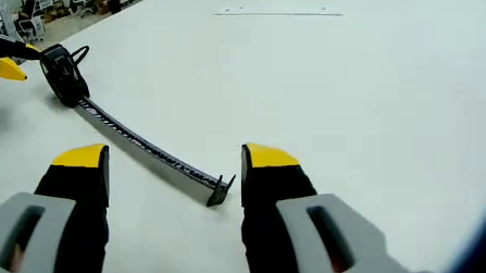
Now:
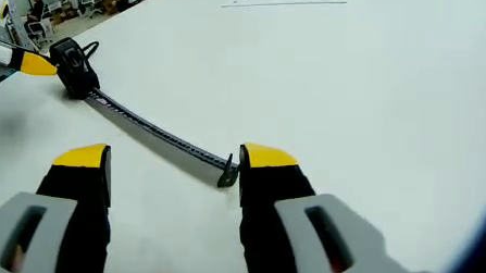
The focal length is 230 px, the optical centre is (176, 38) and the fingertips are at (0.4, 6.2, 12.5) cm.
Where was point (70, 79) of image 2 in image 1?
[59, 87]
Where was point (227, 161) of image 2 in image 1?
[217, 180]
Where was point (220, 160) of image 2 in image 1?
[210, 178]
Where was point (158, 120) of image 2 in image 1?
[147, 134]
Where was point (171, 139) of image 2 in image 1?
[160, 156]
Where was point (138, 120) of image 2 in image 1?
[128, 133]
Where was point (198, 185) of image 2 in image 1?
[189, 202]
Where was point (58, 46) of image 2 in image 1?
[47, 53]
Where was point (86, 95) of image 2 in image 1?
[76, 103]
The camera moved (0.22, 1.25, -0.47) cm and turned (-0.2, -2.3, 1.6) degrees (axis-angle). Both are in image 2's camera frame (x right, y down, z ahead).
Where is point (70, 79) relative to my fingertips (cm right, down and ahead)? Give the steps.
Same point in image 1: (59, 87)
Lens distortion: too large to triangulate
Estimated depth ~ 30.9 cm
Right of the camera ~ -15.6 cm
Down from the camera ~ 6.1 cm
Offset = (right, down, depth) - fingertips = (-15.6, 6.1, 30.9) - (0.4, 6.2, 12.5) = (-16.0, -0.1, 18.4) cm
Is that point where the fingertips would close? no
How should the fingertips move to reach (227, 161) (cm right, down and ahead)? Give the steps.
Same point in image 1: (217, 180)
Lens distortion: too large to triangulate
Estimated depth ~ 15.0 cm
Right of the camera ~ 3.7 cm
Down from the camera ~ 9.0 cm
Offset = (right, down, depth) - fingertips = (3.7, 9.0, 15.0) - (0.4, 6.2, 12.5) = (3.3, 2.8, 2.5) cm
Is that point where the fingertips would close? no
